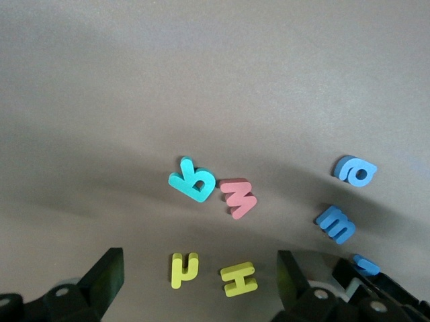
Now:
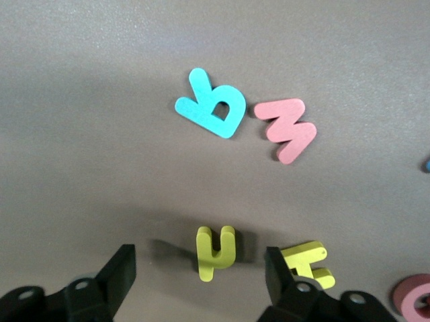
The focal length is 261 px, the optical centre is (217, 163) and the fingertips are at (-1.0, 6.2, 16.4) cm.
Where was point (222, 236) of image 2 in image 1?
[189, 259]
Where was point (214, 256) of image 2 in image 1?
[183, 272]
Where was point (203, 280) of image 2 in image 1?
[173, 288]
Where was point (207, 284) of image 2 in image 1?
[175, 291]
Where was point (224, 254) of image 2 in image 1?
[189, 271]
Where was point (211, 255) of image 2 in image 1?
[181, 271]
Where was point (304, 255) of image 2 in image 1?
[241, 271]
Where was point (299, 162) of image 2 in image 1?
[244, 217]
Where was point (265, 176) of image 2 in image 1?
[222, 224]
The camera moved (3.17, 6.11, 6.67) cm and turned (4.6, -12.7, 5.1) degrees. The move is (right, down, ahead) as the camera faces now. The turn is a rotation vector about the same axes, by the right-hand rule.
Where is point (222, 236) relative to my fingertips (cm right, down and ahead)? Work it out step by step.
Same point in image 1: (189, 259)
Lens distortion: small
Without the rotation = (189, 259) rotated by (-4.6, 12.7, -5.1) degrees = (257, 284)
Parallax in y = 284 − 236 = 48 px
Pixels from centre = 284 − 163 = 121 px
Depth = (focal length × move down − pixels from centre × move ahead) / parallax = (261 × 6.11 − 121 × 6.67) / 48 = (1594.71 − 807.07) / 48 = 787.64 / 48 = 16.4 cm
Right of the camera = (x − centre x) × depth / focal length = (222 − 217) × 16.4 / 261 = 0.3 cm
Down from the camera = (y − centre y) × depth / focal length = (236 − 163) × 16.4 / 261 = 4.6 cm
Offset = (right, down, depth) − fingertips = (0.3, 4.6, 16.4) − (-1.0, 6.2, 16.4) = (1.3, -1.6, 0.0) cm
Between the fingers? maybe
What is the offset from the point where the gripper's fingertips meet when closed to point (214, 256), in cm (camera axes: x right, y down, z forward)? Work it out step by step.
Same point in image 1: (183, 272)
Lens distortion: small
Without the rotation = (183, 272) rotated by (-4.6, 12.7, -5.1) degrees = (252, 298)
Parallax in y = 298 − 256 = 42 px
Pixels from centre = 298 − 163 = 135 px
Depth = (focal length × move down − pixels from centre × move ahead) / parallax = (261 × 6.11 − 135 × 6.67) / 42 = (1594.71 − 900.45) / 42 = 694.26 / 42 = 16.5 cm
Right of the camera = (x − centre x) × depth / focal length = (214 − 217) × 16.5 / 261 = -0.2 cm
Down from the camera = (y − centre y) × depth / focal length = (256 − 163) × 16.5 / 261 = 5.9 cm
Offset = (right, down, depth) − fingertips = (-0.2, 5.9, 16.5) − (-1.0, 6.2, 16.4) = (0.8, -0.3, 0.1) cm
Between the fingers? yes
